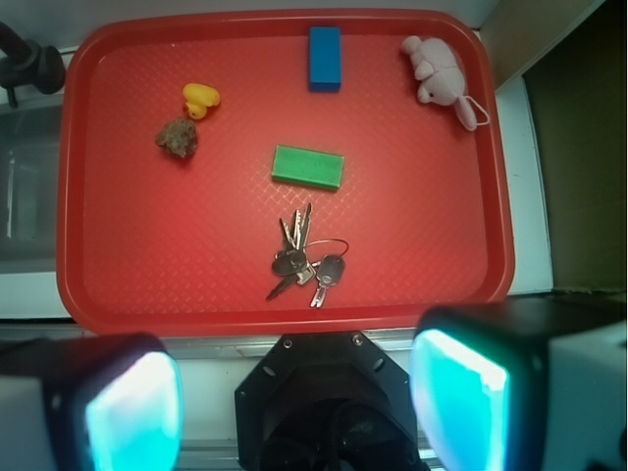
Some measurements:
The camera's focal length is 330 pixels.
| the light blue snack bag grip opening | light blue snack bag not visible |
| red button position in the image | not in this picture |
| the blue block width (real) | 30 mm |
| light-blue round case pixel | not found |
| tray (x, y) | (99, 295) |
